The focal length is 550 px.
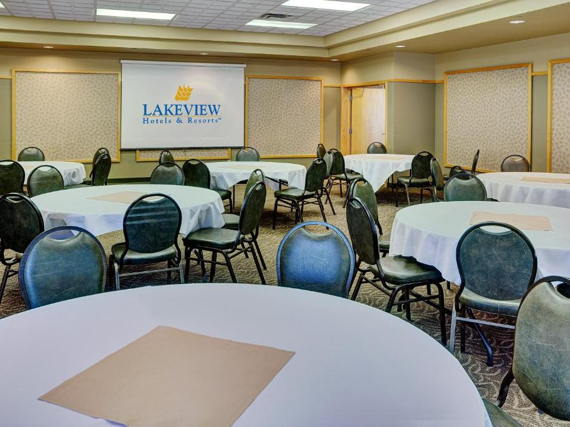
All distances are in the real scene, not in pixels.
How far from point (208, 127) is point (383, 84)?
12.5 feet

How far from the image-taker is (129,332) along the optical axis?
6.07ft

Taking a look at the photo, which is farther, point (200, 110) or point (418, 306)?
point (200, 110)

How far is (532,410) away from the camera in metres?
2.82

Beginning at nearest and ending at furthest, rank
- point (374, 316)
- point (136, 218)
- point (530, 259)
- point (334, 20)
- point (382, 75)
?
point (374, 316), point (530, 259), point (136, 218), point (334, 20), point (382, 75)

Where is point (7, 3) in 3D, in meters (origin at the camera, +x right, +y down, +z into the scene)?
(-4.08, -3.10, 8.09)

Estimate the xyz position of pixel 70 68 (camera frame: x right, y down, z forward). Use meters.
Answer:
(-4.18, -2.83, 10.68)

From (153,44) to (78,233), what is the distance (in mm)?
8337

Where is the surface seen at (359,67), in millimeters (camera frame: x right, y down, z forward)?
(1626, -3204, 11980)

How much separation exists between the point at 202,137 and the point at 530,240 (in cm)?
942

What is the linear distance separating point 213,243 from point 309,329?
8.89 ft

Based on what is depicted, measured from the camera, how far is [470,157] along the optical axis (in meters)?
10.4

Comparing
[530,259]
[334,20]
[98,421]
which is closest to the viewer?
[98,421]

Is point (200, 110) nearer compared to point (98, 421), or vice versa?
point (98, 421)

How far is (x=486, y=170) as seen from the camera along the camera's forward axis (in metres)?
10.1

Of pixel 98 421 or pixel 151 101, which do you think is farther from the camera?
pixel 151 101

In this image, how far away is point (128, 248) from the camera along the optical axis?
4.02 meters

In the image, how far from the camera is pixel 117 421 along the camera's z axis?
1300 millimetres

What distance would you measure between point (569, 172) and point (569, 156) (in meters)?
0.24

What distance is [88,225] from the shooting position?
13.5 feet

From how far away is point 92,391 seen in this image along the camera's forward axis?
144 cm

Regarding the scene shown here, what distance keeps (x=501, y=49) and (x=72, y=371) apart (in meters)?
9.64

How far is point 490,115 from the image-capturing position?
985 centimetres
